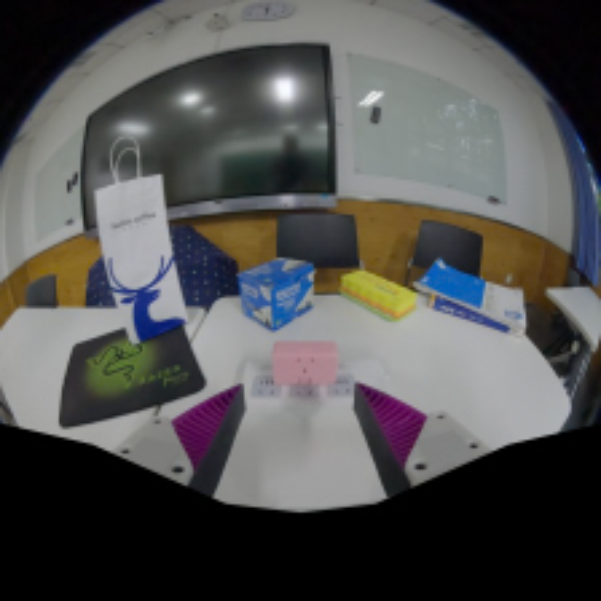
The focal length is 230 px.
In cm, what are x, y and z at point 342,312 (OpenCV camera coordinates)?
(8.1, 2.6, 45.7)

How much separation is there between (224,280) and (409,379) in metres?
1.01

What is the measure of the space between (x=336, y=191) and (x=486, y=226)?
4.423 feet

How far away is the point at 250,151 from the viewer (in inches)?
43.11

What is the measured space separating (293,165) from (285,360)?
4.017 ft

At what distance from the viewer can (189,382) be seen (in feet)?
0.95

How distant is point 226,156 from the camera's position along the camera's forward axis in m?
1.10

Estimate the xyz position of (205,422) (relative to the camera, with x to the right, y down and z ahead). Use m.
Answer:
(-0.051, 0.066, 0.106)

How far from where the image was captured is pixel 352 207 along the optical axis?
1.37 metres

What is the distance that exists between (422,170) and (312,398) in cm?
163.0

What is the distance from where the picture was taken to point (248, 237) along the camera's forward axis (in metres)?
1.44

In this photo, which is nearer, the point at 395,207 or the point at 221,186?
the point at 221,186

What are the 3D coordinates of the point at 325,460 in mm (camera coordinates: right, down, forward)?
(26, 165, 198)

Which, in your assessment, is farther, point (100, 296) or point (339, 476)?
point (100, 296)

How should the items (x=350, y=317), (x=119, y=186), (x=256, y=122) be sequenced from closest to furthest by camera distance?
(x=119, y=186), (x=350, y=317), (x=256, y=122)

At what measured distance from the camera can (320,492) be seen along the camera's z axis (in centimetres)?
16.4

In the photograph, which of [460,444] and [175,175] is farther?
[175,175]

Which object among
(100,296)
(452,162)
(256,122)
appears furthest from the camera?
(452,162)

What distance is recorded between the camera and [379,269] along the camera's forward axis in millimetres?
1578

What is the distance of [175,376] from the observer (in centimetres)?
29.4

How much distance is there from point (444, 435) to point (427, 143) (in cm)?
174.8

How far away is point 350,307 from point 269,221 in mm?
1087

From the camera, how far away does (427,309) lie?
0.46 meters
